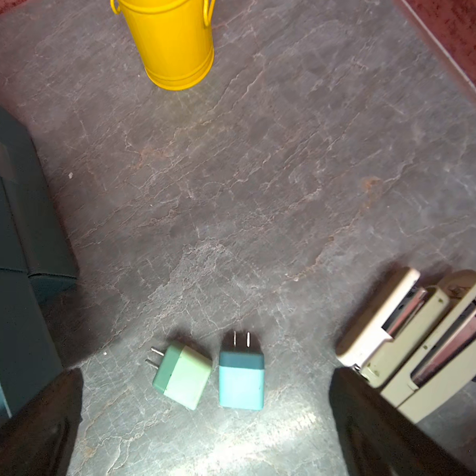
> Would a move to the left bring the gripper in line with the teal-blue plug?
no
